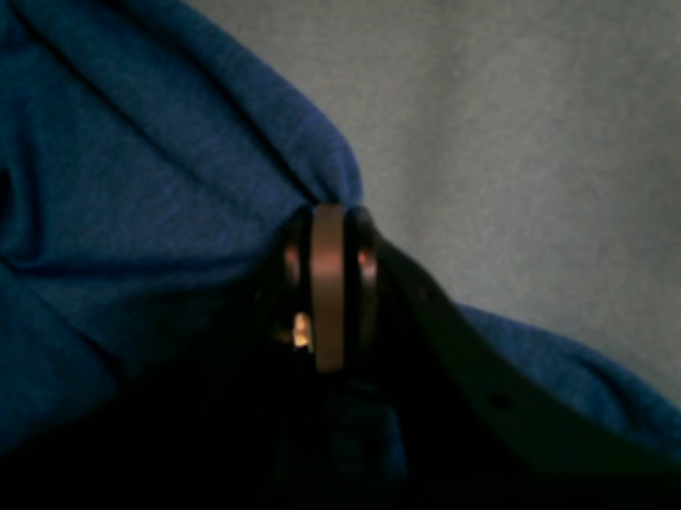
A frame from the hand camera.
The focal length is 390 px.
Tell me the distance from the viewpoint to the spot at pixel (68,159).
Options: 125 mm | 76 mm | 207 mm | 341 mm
125 mm
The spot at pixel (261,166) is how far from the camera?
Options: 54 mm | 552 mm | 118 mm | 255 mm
118 mm
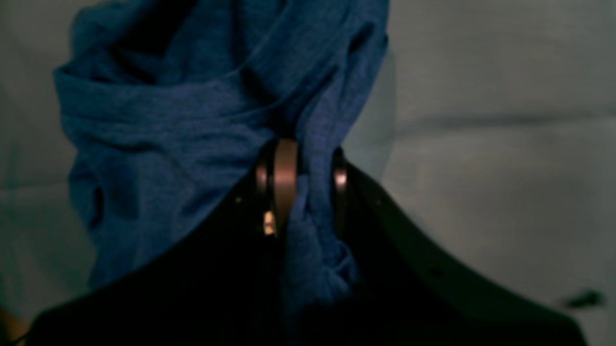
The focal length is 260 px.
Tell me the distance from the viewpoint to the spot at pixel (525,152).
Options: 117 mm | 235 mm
117 mm
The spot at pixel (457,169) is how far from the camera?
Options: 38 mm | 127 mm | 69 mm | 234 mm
127 mm
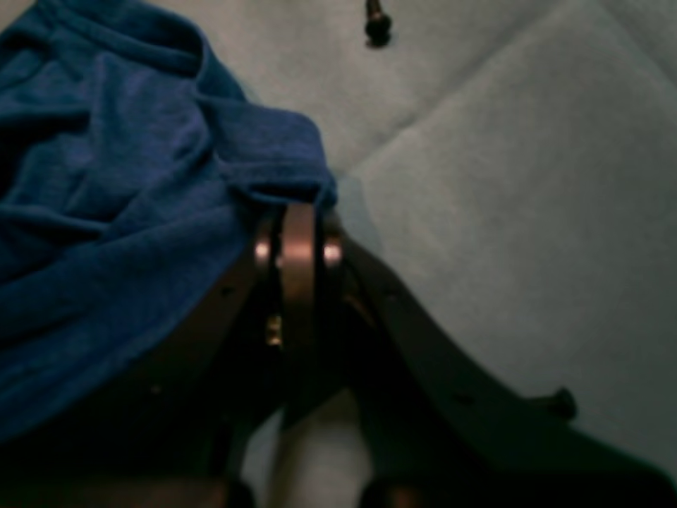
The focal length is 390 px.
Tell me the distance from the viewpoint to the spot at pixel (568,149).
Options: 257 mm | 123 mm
123 mm
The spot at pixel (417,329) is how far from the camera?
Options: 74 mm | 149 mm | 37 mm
74 mm
